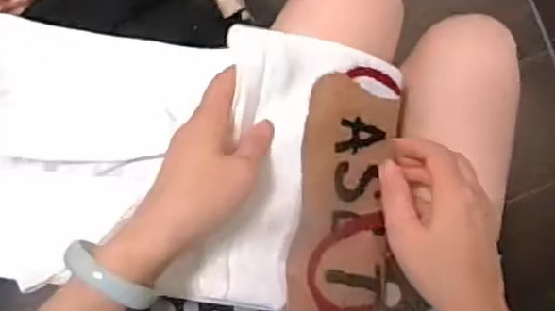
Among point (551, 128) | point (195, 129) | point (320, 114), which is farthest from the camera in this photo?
point (551, 128)

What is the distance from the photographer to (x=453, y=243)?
1.367ft

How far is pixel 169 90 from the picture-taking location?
47.7cm

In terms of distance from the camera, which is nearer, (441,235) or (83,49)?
(441,235)

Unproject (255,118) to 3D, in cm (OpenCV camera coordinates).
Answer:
(-1.5, -2.6, 44.7)

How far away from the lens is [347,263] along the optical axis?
48.6 centimetres

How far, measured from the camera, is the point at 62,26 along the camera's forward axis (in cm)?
48.3

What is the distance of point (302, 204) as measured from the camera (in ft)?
1.52

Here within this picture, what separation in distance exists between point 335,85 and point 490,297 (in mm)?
181

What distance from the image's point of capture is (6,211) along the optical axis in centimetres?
47.7

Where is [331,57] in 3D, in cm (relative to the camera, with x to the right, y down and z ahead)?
(4.0, -7.2, 47.7)

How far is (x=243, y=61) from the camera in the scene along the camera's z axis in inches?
17.55

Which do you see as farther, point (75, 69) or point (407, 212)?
point (75, 69)

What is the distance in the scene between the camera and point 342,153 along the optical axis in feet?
1.59

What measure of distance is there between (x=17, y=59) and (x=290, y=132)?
21.2 cm

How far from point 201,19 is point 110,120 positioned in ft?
0.35

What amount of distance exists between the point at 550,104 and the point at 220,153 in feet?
2.91

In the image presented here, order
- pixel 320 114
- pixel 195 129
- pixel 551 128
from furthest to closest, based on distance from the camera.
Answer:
pixel 551 128
pixel 320 114
pixel 195 129

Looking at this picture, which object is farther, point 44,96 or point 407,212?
point 44,96

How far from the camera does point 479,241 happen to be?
41.7cm

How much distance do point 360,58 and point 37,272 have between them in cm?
28.6

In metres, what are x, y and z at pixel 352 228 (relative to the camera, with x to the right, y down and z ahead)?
(0.056, 0.055, 0.489)

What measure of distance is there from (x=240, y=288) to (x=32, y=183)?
0.18 metres
